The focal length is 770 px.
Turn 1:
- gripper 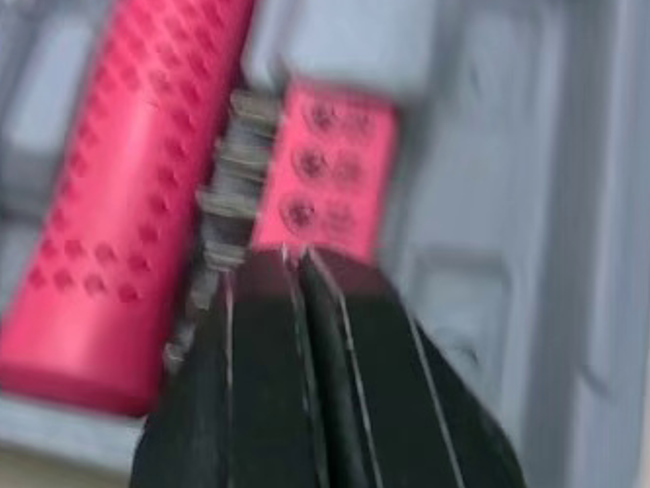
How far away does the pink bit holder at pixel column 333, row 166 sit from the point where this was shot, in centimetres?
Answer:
10.8 centimeters
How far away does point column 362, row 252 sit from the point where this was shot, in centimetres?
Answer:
10.4 centimeters
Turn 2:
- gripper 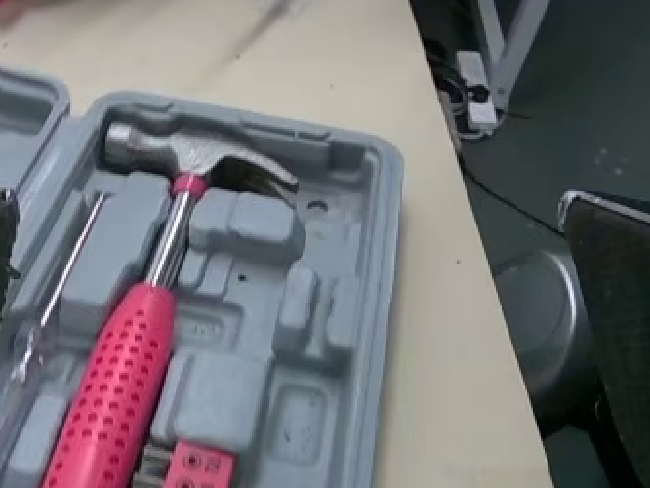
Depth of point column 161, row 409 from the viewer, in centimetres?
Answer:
20.1 centimeters
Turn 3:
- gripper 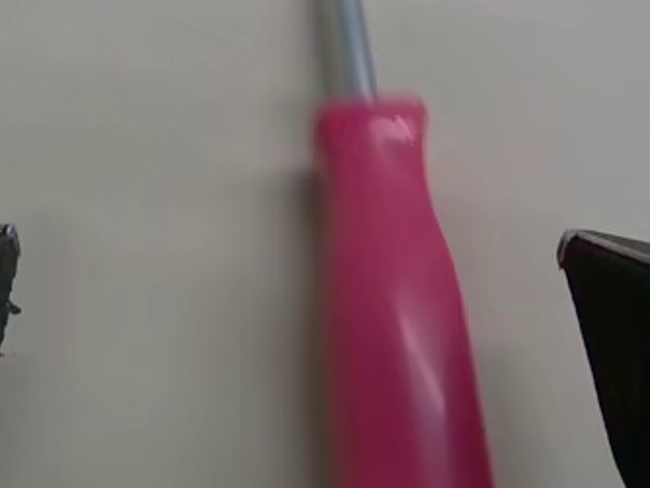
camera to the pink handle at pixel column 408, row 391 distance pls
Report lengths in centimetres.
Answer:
10.0 centimeters
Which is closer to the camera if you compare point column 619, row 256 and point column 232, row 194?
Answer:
point column 619, row 256
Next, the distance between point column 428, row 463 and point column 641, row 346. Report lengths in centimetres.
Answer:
3.0 centimeters
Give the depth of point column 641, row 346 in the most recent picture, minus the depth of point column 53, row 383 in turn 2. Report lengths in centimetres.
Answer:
-12.6 centimeters
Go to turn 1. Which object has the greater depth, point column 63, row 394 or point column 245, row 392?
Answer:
point column 63, row 394
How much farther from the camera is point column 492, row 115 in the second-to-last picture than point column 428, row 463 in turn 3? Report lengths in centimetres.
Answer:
124.0 centimeters
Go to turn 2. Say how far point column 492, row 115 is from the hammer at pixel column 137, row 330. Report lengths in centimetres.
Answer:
119.8 centimeters
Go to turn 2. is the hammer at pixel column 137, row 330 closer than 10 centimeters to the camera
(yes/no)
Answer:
no
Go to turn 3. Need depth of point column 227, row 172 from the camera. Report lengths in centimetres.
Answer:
12.6 centimeters
